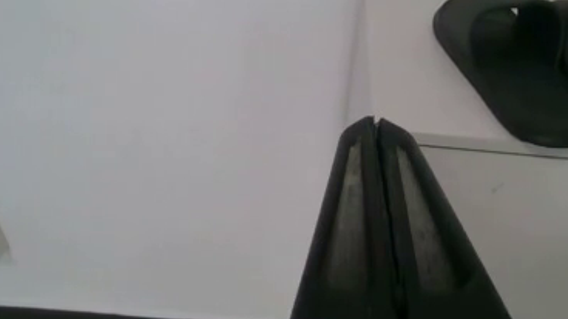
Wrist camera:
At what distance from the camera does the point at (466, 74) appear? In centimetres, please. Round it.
33 centimetres
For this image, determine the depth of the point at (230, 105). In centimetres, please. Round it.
59 centimetres
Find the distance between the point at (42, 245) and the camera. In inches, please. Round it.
30 inches
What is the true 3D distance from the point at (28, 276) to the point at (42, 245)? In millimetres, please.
86 millimetres
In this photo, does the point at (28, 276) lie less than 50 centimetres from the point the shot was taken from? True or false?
false
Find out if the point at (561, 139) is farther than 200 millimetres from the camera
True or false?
true
